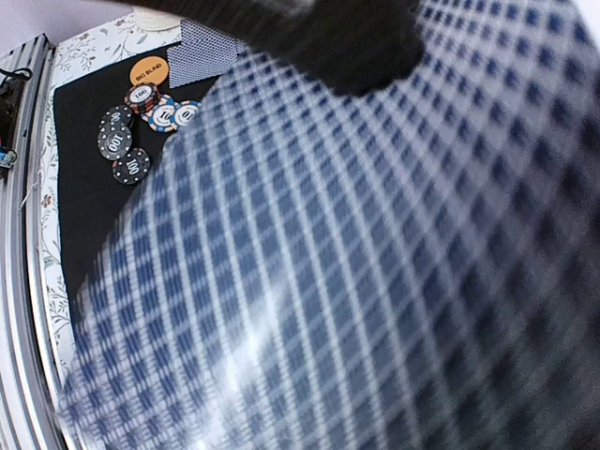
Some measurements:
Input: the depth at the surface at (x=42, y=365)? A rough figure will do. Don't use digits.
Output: twenty-one centimetres
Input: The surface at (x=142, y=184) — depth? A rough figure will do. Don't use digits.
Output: twenty-seven centimetres
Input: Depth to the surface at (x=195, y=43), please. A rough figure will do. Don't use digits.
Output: thirty-three centimetres
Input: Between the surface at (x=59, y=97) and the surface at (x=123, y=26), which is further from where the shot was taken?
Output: the surface at (x=123, y=26)
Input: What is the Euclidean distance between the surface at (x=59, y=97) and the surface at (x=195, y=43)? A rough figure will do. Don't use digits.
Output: nineteen centimetres
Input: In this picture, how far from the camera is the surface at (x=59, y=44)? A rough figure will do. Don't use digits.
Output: thirty-six centimetres
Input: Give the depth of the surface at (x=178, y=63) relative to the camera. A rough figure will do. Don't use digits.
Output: thirty-three centimetres
